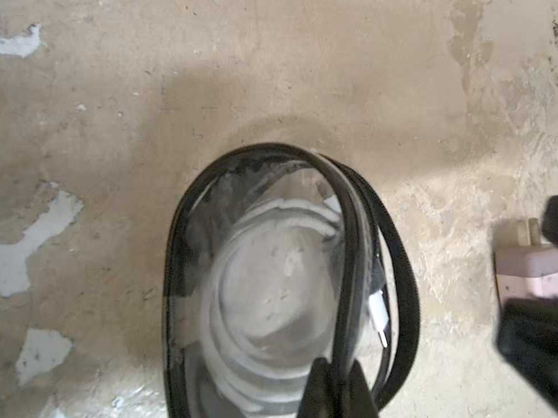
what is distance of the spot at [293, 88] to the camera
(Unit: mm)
Approximately 178 millimetres.

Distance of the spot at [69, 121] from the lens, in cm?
Approximately 14.4 centimetres.

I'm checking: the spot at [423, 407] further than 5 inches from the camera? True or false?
True.

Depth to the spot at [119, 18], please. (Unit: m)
Approximately 0.152 metres.

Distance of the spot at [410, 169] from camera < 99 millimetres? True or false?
False.

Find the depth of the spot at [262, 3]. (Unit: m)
Approximately 0.174 metres.

